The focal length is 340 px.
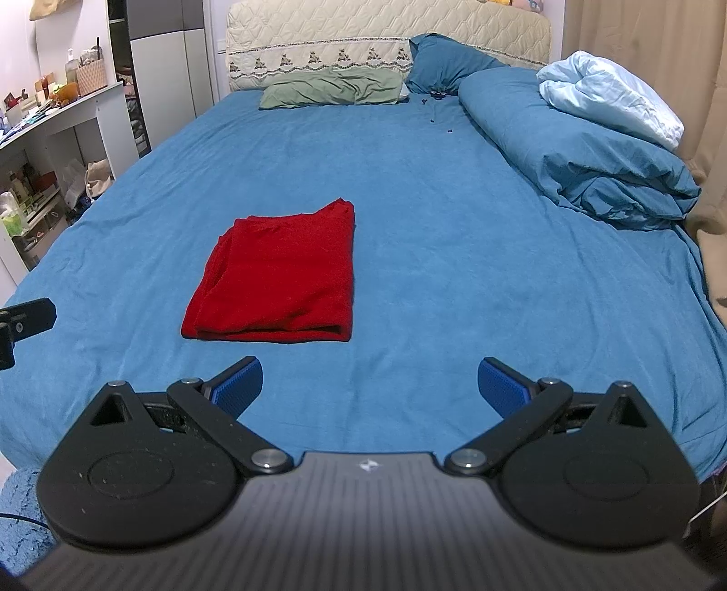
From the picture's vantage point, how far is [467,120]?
1.20 m

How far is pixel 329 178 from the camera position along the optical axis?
0.81 m

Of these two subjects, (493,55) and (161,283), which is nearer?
(161,283)

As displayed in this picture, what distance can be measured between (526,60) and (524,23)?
23.9cm

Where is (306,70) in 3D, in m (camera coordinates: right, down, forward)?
(-0.326, -1.161, 1.518)

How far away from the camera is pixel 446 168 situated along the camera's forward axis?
2.862 feet

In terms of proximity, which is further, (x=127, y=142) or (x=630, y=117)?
(x=127, y=142)

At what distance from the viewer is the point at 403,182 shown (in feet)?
2.63

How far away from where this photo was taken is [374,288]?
0.51 meters

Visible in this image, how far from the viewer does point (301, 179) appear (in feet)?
2.64

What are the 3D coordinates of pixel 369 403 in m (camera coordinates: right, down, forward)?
(0.002, 0.129, 0.366)

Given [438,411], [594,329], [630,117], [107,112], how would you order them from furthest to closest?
[107,112]
[630,117]
[594,329]
[438,411]

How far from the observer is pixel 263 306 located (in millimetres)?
442

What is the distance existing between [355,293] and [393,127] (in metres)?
0.91

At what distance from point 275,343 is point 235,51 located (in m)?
1.82

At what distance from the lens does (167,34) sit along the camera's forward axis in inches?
44.05

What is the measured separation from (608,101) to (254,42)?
172.4 centimetres

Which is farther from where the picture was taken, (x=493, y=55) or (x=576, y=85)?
(x=493, y=55)

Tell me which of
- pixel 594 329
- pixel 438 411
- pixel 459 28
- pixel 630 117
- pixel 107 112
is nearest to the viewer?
pixel 438 411

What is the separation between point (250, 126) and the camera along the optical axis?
119.0 centimetres

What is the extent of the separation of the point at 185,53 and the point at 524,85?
1.71m

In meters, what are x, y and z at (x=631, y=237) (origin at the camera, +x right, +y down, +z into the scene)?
(0.627, -0.119, 0.618)

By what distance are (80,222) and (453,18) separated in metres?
1.89
